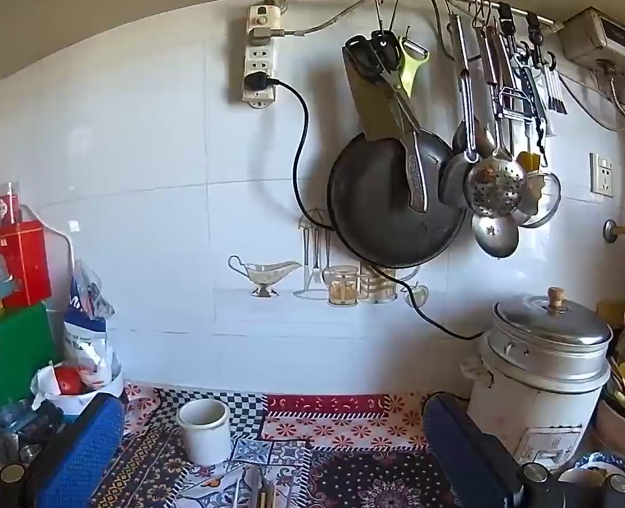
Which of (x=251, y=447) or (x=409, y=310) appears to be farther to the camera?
(x=409, y=310)

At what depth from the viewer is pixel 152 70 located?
585mm

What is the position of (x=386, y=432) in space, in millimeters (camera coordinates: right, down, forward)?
(152, 339, 611)

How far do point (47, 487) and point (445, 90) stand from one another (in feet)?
2.31

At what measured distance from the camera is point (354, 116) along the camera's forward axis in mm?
589

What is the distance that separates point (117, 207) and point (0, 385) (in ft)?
1.47

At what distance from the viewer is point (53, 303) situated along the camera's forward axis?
26.59 inches

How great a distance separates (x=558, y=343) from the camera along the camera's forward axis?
397 millimetres

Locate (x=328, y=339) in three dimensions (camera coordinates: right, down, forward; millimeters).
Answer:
(31, 163, 661)

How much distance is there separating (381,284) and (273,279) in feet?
0.65

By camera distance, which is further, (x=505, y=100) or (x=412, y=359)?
(x=412, y=359)

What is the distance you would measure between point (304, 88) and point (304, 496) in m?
0.68

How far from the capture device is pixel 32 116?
60.2cm

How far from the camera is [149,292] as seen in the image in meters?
0.66

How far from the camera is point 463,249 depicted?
0.62 metres

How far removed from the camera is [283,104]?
0.59 m

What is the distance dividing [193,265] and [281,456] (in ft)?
1.29

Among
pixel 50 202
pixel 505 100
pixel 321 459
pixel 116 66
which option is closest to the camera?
pixel 505 100

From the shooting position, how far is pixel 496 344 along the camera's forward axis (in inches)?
19.49

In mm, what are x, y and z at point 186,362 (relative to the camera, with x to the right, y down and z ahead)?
(-263, 224, 682)

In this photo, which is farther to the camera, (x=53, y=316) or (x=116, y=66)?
(x=53, y=316)

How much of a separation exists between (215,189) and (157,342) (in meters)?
0.34

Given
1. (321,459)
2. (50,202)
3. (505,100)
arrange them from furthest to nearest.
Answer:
(50,202)
(321,459)
(505,100)
